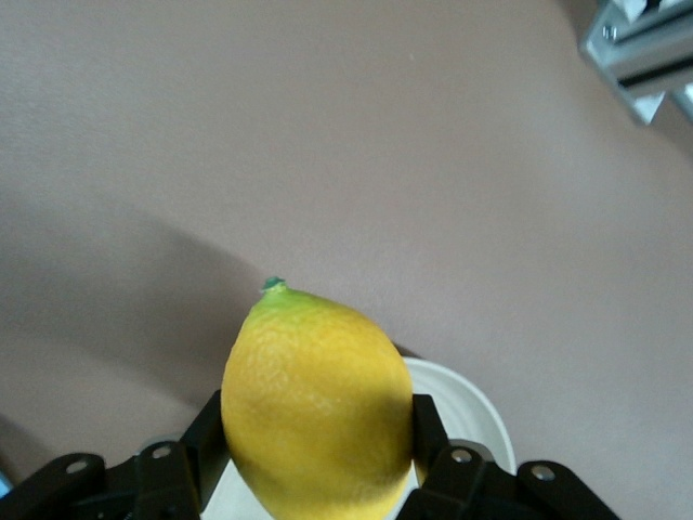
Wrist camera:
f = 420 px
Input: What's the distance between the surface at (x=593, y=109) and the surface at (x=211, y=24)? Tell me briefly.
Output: Looks like 26.0 cm.
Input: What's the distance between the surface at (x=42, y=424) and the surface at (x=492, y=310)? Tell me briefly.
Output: Looks like 25.2 cm.
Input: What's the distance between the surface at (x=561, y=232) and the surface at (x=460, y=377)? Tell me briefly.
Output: Looks like 13.1 cm.
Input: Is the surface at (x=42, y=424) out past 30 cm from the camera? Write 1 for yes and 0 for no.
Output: 0
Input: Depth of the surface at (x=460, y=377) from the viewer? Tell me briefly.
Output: 24.6 cm, roughly.
